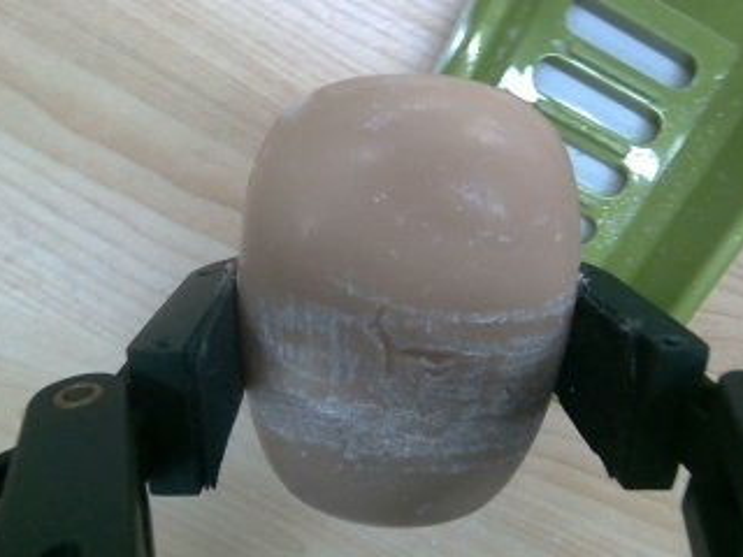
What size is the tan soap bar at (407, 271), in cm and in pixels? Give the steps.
Real span ≈ 7.0 cm
Endpoints: (384, 522), (425, 76)
Span in the image = √((425 - 384)² + (522 - 76)²) = 448 px
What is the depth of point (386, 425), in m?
0.08
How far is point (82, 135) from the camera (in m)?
0.16
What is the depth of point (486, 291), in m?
0.07
